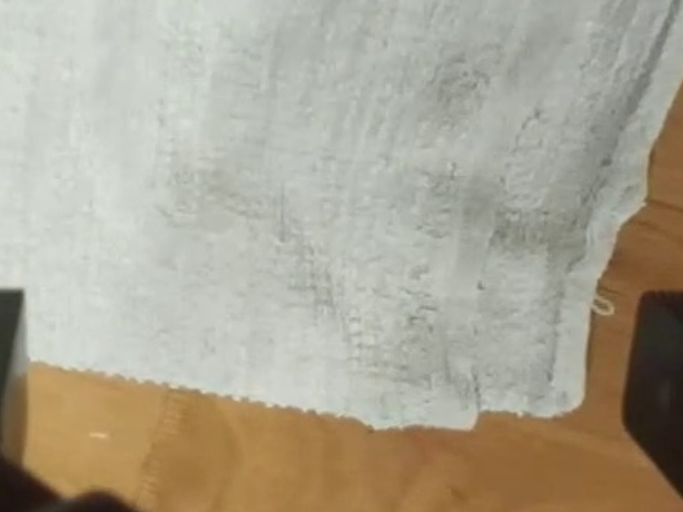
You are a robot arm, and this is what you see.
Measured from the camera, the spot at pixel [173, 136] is 301 mm away.
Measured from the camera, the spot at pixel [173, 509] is 360 mm away.
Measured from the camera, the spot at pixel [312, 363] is 328 mm away.
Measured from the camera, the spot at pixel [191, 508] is 360 mm away.
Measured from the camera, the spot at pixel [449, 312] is 321 mm away.
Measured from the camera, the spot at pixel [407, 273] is 316 mm away.
